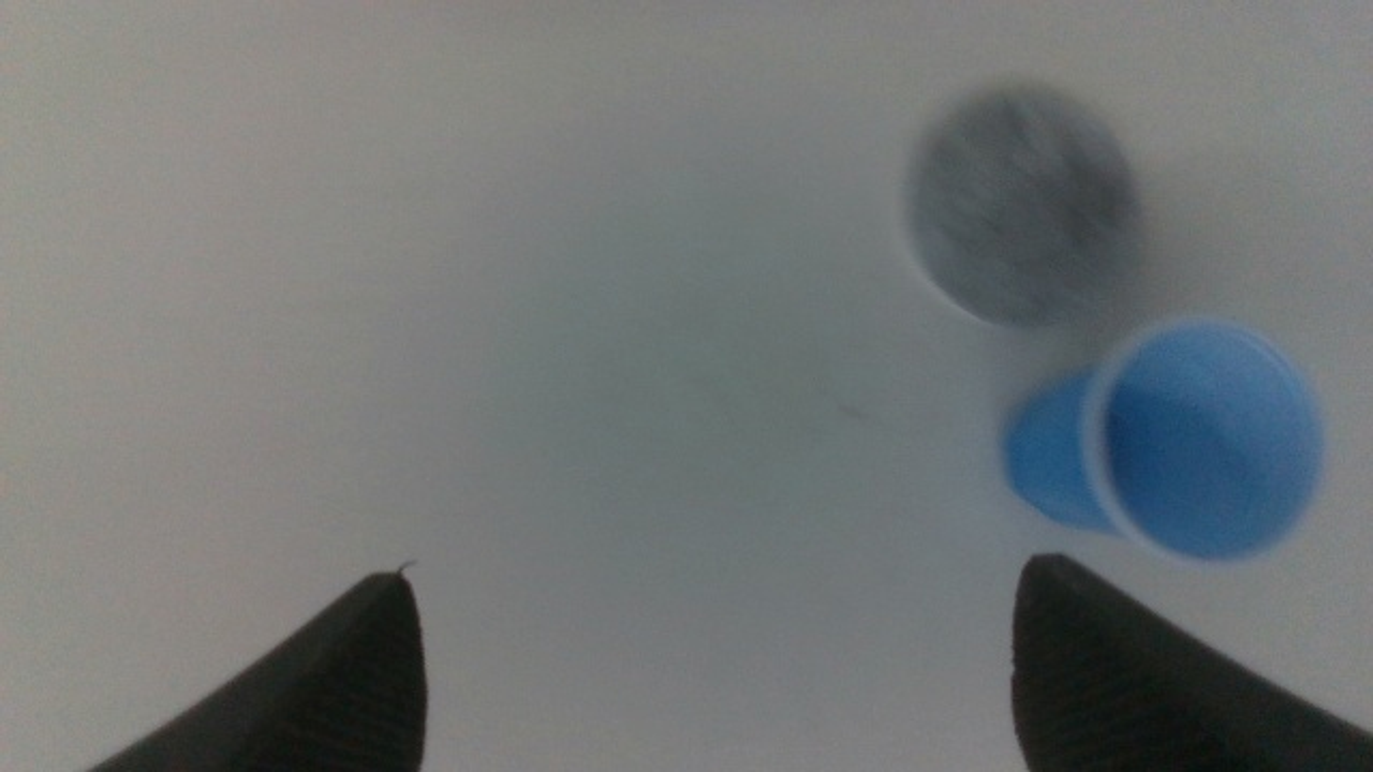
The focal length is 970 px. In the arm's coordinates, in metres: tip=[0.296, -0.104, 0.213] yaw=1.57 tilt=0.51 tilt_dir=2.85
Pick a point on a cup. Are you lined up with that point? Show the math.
Cup: at (1176, 442)
Spot straight below the gripper: (614, 547)
Gap right in the picture: about 0.172 m
Gap up in the picture: about 0.025 m
Picture right, in the arm's axes = (cos(yaw), sin(yaw)) = (cos(1.57), sin(1.57)) = (0.001, 1.000)
Picture up, in the arm's axes = (-sin(yaw), cos(yaw)) = (-1.000, 0.001)
Move = gap right * picture right + gap up * picture up = 0.172 * (0.001, 1.000) + 0.025 * (-1.000, 0.001) = (-0.025, 0.172) m
Goal = tip + move = (0.296, -0.104) + (-0.025, 0.172) = (0.271, 0.068) m
Length of the move = sqrt((-0.025)^2 + 0.172^2) = 0.174 m
Lined up (within 0.02 m)? 0.174 >= 0.02, so no
